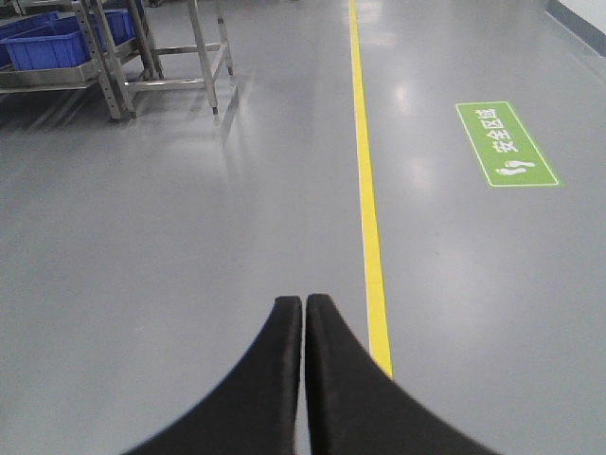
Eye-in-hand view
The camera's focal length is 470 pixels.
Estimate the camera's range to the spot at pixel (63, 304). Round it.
5 feet

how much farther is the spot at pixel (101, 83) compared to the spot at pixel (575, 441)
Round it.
5 feet

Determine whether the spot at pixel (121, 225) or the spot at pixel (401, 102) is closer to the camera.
the spot at pixel (121, 225)

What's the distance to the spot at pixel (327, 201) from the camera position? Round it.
6 feet

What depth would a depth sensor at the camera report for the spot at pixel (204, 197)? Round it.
6 feet

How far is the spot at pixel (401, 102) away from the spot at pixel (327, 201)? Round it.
3 feet

